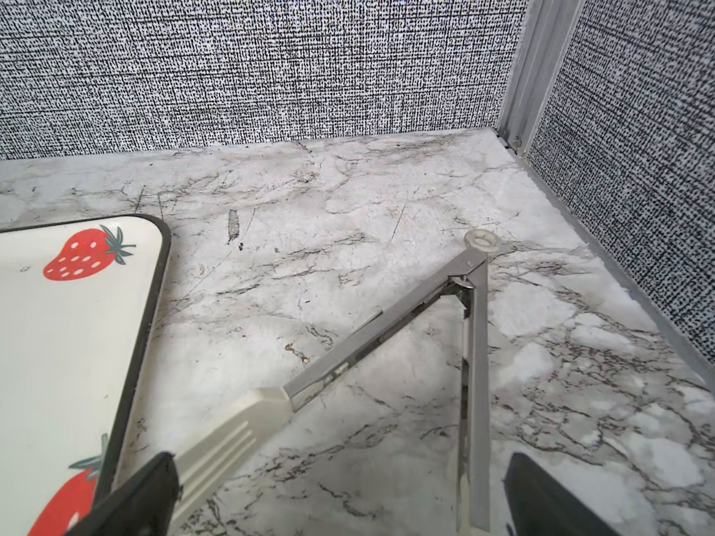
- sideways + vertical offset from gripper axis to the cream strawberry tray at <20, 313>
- The gripper should go 22.1 cm left and 3.3 cm down.
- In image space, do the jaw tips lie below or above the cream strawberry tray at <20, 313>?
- The jaw tips appear below the cream strawberry tray at <20, 313> in the camera image.
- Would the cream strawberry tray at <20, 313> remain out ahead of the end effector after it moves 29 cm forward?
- Nope.
